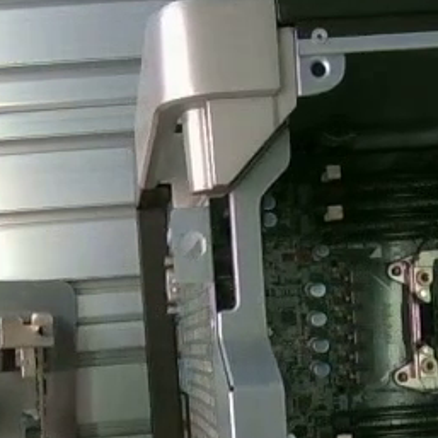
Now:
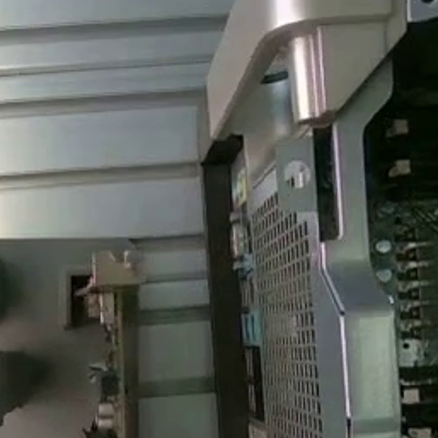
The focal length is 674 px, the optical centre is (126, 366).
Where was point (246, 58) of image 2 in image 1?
[149, 125]
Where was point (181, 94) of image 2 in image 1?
[119, 136]
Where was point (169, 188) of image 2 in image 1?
[108, 230]
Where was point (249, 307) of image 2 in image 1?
[181, 353]
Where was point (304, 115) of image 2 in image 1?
[197, 186]
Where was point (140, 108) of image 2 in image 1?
[79, 150]
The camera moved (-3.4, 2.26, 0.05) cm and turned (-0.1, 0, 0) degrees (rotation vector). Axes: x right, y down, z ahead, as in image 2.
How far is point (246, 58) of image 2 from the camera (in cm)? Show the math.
In image 1: (149, 125)
Lens distortion: small
Corrected for the turn = (149, 125) rotated by (0.1, 0, 0) degrees = (149, 124)
Disparity in x = 149 - 246 = -97 px
Pixels from centre = 149 - 126 = 23 px
Depth = (focal length * move right - pixels from centre * move ahead) / disparity = (674 * (-3.4) - 23 * 0.05) / (-97) = (-2291.6 - 1.15) / (-97) = -2292.75 / (-97) = 23.6 cm
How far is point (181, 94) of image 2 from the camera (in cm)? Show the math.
In image 1: (119, 136)
Lens distortion: small
Corrected for the turn = (119, 136) rotated by (0.1, 0, 0) degrees = (119, 135)
Disparity in x = 119 - 181 = -62 px
Pixels from centre = 119 - 126 = -7 px
Depth = (focal length * move right - pixels from centre * move ahead) / disparity = (674 * (-3.4) - (-7) * 0.05) / (-62) = (-2291.6 - (-0.35)) / (-62) = -2291.25 / (-62) = 37.0 cm
